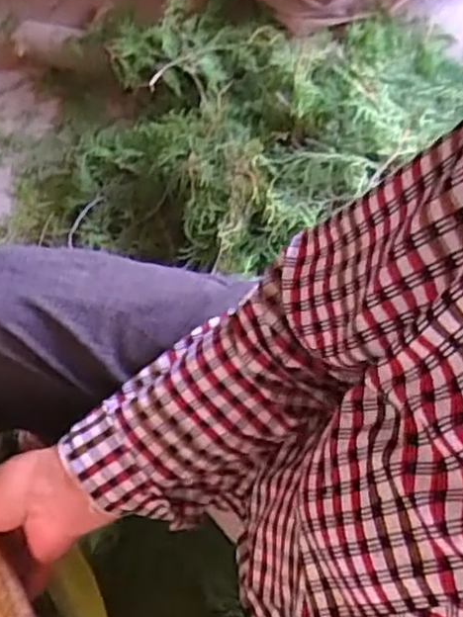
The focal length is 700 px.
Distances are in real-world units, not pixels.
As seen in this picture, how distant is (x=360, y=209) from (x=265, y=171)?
449 millimetres

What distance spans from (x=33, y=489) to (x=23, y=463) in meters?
0.02

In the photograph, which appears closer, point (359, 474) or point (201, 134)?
point (359, 474)

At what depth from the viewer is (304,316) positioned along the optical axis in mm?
376

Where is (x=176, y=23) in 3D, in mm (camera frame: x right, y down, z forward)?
(-73, -377, 919)

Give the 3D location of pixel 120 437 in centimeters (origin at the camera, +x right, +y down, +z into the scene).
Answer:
(-6.8, 7.9, 42.1)

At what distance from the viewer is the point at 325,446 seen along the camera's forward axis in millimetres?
346

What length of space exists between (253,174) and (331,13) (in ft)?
1.30

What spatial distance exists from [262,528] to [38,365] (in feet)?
0.58

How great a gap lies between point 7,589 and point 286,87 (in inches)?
24.91

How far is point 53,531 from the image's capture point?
42.6 cm

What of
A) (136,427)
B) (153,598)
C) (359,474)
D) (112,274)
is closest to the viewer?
(359,474)

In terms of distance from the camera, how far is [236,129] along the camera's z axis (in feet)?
2.70

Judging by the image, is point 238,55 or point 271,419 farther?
point 238,55

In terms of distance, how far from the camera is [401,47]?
1.03 meters

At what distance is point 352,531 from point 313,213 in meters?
0.48

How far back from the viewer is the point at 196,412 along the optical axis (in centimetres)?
41.5

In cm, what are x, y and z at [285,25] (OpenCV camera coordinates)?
(7.8, -41.7, 103.5)

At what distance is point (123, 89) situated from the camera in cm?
96.0

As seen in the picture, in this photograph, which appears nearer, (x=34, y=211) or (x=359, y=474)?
(x=359, y=474)

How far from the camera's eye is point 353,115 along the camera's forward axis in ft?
2.58

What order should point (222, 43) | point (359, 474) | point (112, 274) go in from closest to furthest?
point (359, 474) < point (112, 274) < point (222, 43)

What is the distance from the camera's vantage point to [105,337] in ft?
1.46
